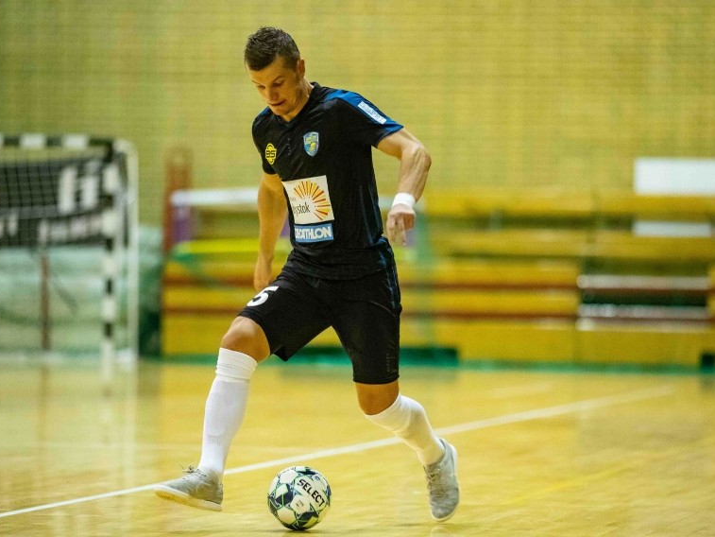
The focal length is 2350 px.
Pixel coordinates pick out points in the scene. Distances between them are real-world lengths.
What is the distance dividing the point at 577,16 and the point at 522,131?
1.72 m

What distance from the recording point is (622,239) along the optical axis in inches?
1166

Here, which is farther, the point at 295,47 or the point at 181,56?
the point at 181,56

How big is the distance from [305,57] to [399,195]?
24.0 meters

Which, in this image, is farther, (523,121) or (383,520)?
(523,121)

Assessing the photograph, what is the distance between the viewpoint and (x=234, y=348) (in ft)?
29.7

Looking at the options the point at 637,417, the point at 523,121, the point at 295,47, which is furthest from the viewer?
the point at 523,121

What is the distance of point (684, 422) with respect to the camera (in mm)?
17734

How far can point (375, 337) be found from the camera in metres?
9.27

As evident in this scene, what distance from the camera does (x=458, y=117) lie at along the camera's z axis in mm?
32031

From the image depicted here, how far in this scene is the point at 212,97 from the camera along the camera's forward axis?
107 ft

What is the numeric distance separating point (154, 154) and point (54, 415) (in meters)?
15.4

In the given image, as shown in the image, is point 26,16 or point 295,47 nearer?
point 295,47

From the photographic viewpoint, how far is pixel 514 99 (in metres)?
31.8

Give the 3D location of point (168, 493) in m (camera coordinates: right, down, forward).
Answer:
(-0.67, 0.80, 8.35)

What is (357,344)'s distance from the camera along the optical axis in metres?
9.32

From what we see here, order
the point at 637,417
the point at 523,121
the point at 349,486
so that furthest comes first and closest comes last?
the point at 523,121, the point at 637,417, the point at 349,486

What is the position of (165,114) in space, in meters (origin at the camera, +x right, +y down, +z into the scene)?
(-2.68, -2.15, 32.94)

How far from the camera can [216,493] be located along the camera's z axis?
8.75 m

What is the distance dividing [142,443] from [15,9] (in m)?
19.2

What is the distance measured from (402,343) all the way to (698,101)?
5.14 metres

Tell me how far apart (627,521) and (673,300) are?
2033 centimetres

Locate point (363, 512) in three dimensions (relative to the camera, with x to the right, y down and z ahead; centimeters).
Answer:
(2, 104, 1002)
